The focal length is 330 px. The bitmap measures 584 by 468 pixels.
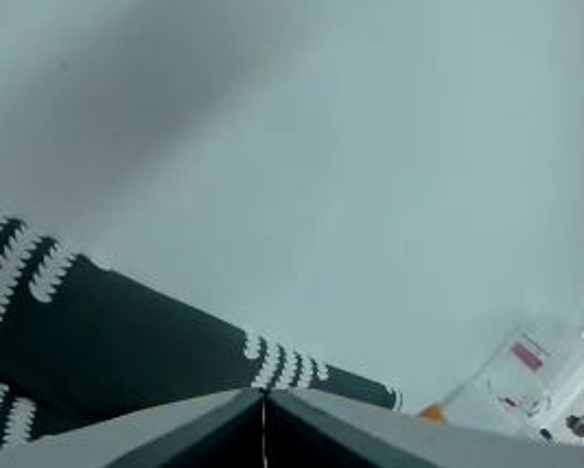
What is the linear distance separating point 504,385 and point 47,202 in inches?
72.90

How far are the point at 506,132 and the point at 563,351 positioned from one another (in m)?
1.097

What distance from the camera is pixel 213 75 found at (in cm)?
52.7

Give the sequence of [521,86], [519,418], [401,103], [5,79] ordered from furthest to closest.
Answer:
[519,418] > [521,86] > [401,103] > [5,79]

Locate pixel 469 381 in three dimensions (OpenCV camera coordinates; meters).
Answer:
(0.879, 0.724, 1.465)

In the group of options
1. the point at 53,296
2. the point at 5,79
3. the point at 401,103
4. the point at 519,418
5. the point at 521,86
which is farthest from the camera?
the point at 519,418

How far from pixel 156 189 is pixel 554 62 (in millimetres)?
1245

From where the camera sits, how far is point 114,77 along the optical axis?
464 mm

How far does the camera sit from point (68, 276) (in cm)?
51.5

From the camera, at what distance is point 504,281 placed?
1215 millimetres

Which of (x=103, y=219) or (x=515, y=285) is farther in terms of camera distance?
(x=515, y=285)

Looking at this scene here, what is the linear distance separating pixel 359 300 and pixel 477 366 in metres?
1.033

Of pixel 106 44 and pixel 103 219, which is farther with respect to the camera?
pixel 103 219

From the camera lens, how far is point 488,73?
76.6cm

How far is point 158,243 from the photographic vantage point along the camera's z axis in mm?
610

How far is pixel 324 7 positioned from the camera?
1.801ft

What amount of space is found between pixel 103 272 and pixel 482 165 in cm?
100.3

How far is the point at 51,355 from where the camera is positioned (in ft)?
1.656

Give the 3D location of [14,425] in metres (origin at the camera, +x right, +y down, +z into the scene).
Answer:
(-0.495, 0.353, 0.431)

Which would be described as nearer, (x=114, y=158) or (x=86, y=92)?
(x=86, y=92)

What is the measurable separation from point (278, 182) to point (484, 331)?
4.006 feet

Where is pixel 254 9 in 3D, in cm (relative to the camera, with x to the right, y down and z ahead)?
(-5.9, -39.1, 50.6)

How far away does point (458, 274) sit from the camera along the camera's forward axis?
1049mm
